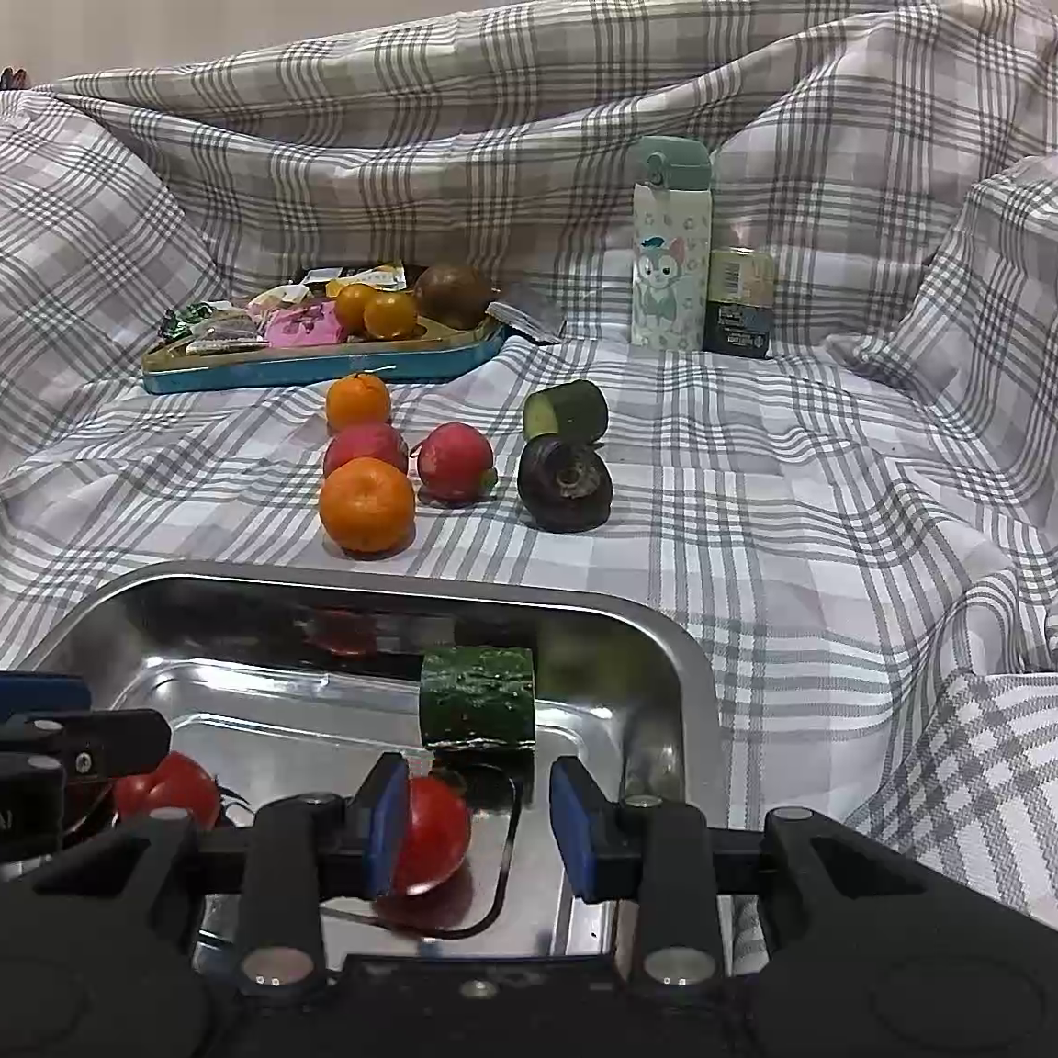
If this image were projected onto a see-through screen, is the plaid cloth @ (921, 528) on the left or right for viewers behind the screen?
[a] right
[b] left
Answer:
b
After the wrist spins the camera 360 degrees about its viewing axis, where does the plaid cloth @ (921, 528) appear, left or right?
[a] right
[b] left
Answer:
a
